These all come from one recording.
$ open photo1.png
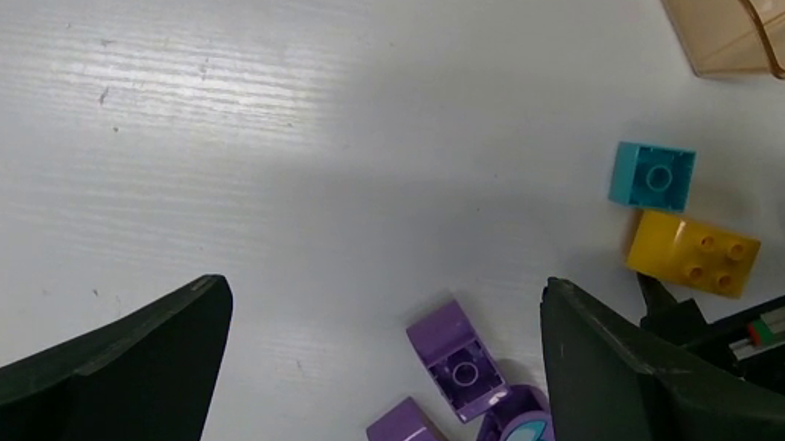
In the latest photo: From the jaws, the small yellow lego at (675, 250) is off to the right as seen in the photo.
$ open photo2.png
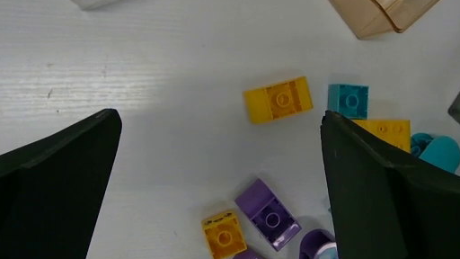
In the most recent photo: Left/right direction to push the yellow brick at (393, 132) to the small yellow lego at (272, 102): left.
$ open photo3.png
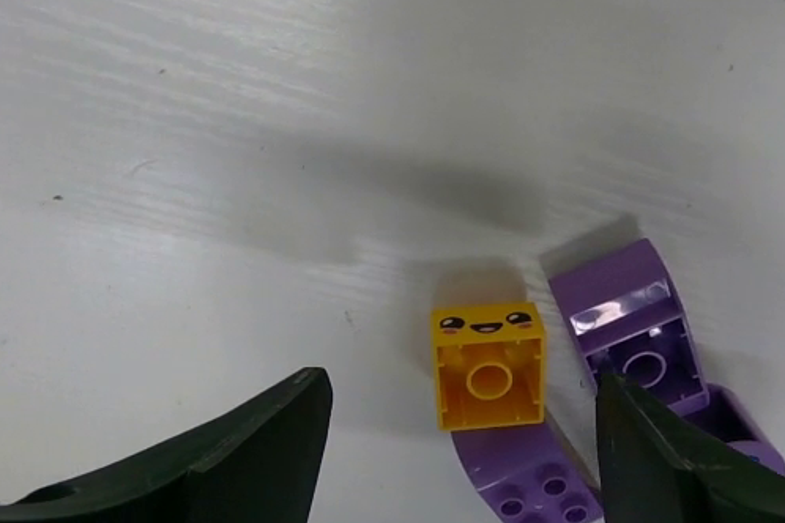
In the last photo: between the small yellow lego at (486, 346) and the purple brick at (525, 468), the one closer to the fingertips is the small yellow lego.
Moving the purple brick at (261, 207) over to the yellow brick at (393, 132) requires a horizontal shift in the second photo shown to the right.
